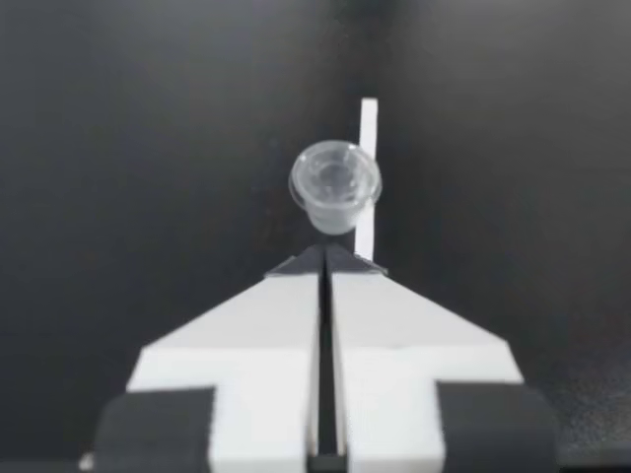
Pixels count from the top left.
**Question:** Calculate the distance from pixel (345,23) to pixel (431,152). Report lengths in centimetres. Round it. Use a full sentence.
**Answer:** Measured point to point, pixel (345,23) and pixel (431,152) are 13 centimetres apart.

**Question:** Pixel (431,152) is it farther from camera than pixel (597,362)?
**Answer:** Yes

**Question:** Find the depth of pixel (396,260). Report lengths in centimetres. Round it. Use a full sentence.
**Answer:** From where the picture was taken, pixel (396,260) is about 32 centimetres away.

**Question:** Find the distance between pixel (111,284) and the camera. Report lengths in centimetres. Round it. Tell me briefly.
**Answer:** The z-distance from the camera to pixel (111,284) is 31 centimetres.

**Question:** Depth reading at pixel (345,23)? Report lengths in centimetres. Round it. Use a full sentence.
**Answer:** As far as I can tell, pixel (345,23) is 43 centimetres from the camera.

